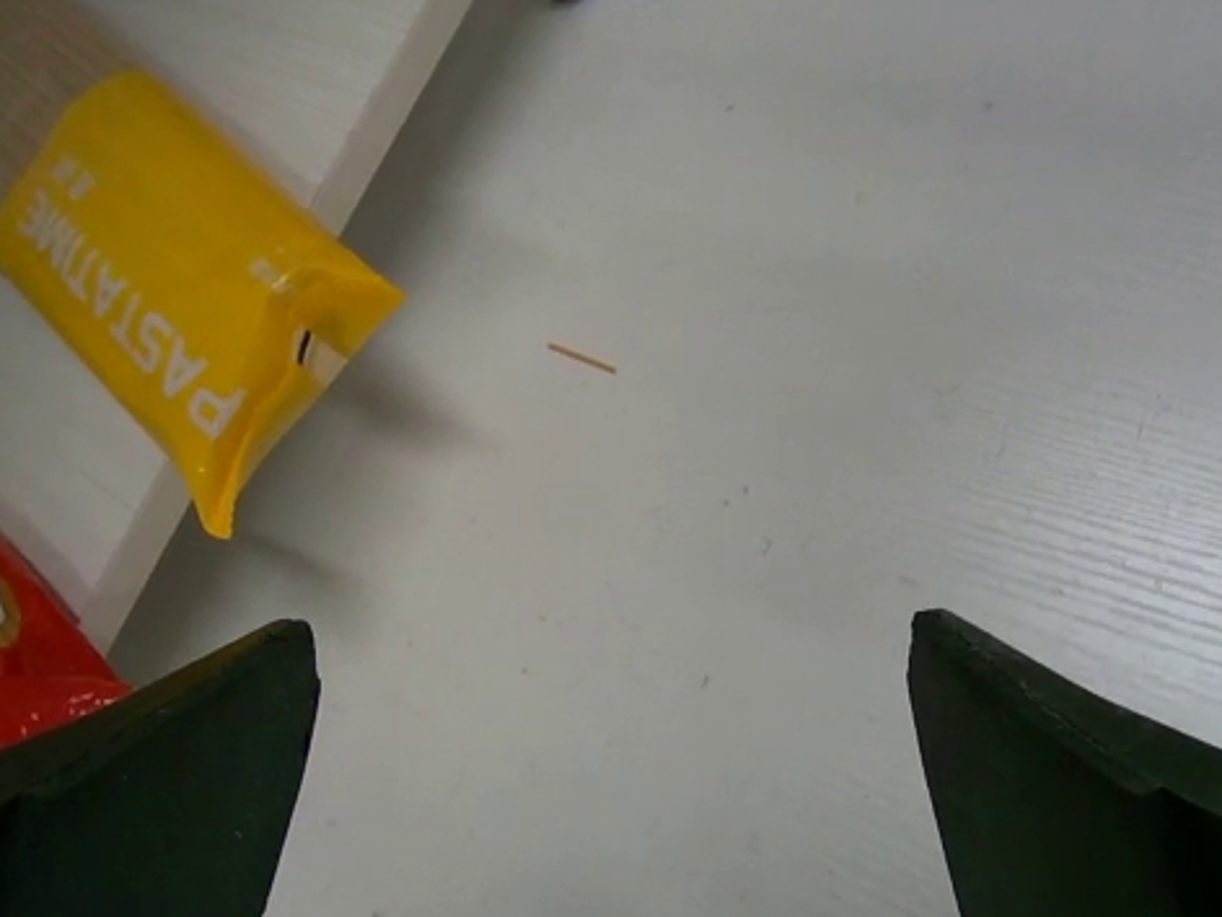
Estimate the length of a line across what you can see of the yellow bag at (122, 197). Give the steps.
True size: about 7.8 cm
Edges: (32, 299), (197, 114)
Size in pixels = sqrt((197 - 32)^2 + (299 - 114)^2) = 248 px
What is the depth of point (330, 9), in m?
0.33
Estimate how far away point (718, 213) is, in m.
0.34
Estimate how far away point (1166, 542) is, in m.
0.27
